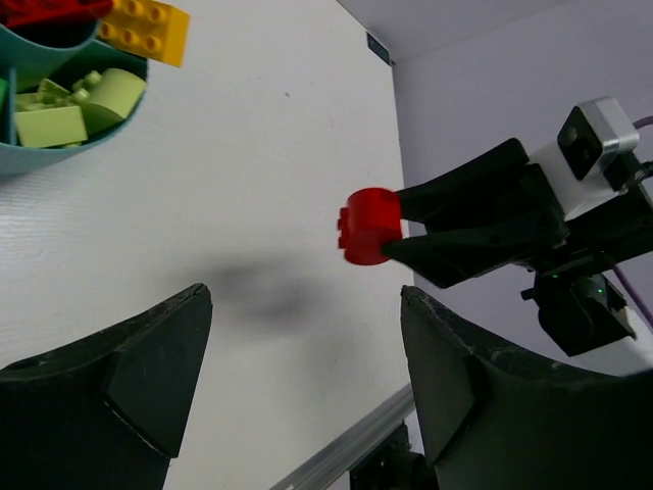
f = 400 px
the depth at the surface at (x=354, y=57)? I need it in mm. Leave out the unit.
721

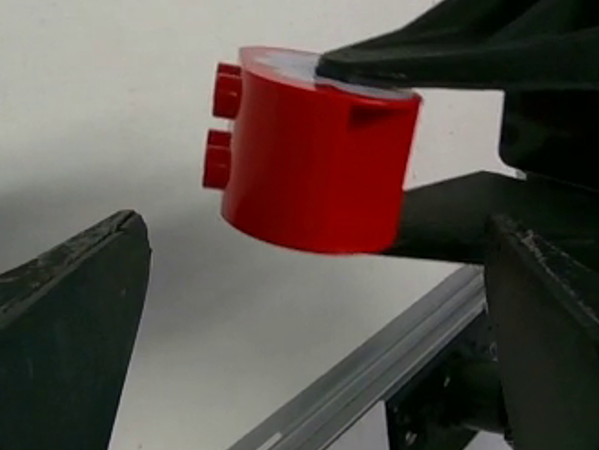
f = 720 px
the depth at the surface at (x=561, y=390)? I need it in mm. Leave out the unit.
97

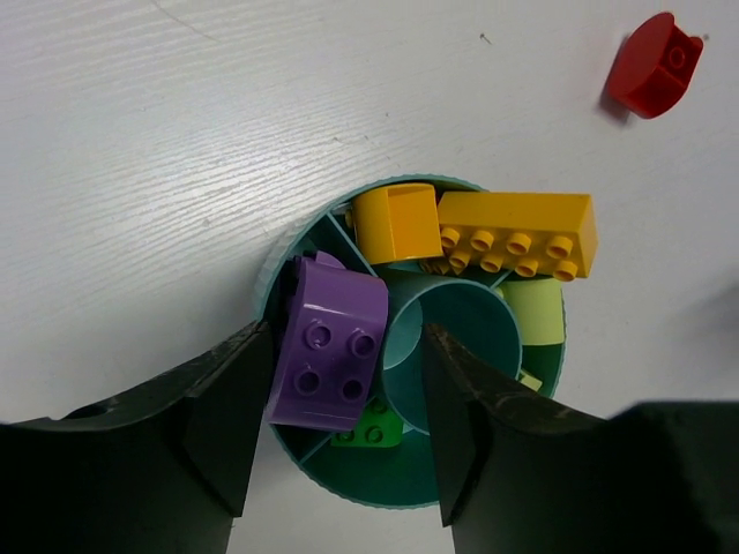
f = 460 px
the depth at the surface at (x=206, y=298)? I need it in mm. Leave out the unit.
260

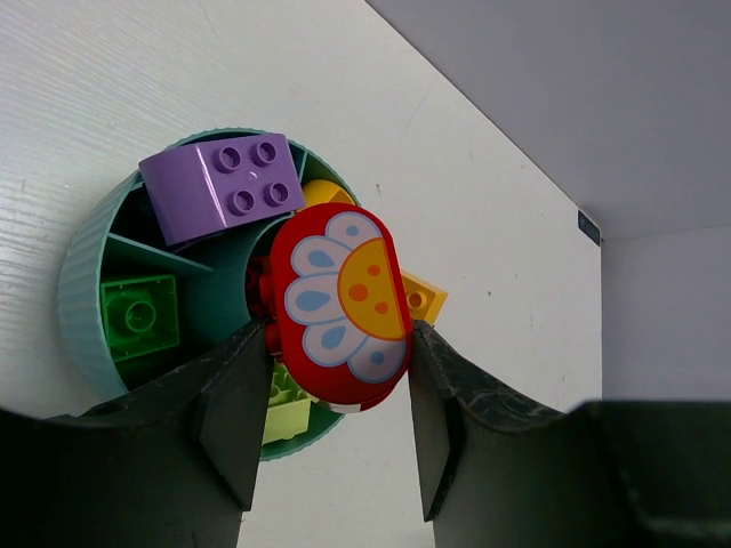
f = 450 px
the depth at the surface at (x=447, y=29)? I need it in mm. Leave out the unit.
434

